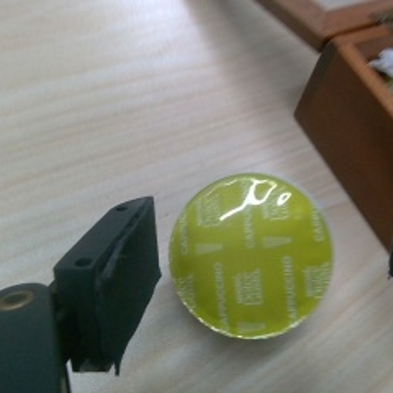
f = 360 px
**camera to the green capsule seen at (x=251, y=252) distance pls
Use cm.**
10.8cm

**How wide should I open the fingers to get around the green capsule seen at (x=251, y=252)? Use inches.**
1.8in

